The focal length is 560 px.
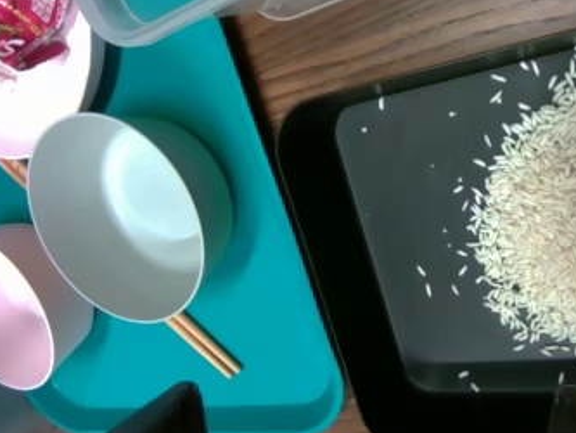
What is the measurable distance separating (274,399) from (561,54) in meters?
0.274

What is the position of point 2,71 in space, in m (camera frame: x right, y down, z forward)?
(-0.172, -0.089, 0.370)

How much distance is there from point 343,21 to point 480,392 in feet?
0.677

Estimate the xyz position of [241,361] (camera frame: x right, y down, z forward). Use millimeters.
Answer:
(-29, 95, 379)

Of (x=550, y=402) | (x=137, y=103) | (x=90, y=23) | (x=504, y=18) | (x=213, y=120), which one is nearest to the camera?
(x=90, y=23)

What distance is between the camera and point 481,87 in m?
0.239

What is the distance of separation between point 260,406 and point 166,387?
0.261 ft

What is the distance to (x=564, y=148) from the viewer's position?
0.228m

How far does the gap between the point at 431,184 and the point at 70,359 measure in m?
0.340

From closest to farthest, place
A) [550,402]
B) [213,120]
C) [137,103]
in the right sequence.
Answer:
[550,402], [213,120], [137,103]

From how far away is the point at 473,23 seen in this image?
235mm

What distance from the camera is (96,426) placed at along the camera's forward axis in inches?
18.31

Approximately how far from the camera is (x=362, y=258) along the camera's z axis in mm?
299

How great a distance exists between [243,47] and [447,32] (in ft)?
0.360

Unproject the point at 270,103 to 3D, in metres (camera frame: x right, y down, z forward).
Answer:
(-0.008, -0.060, 0.302)

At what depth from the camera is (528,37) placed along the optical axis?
22.5cm

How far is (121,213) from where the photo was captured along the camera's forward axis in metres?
0.369

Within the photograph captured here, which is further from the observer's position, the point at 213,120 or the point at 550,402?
the point at 213,120

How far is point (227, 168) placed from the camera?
32.8cm

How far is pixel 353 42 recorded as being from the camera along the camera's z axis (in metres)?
0.267

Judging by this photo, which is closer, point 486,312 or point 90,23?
point 90,23

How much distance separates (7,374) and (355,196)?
29.4 cm

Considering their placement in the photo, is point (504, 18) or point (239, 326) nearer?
point (504, 18)
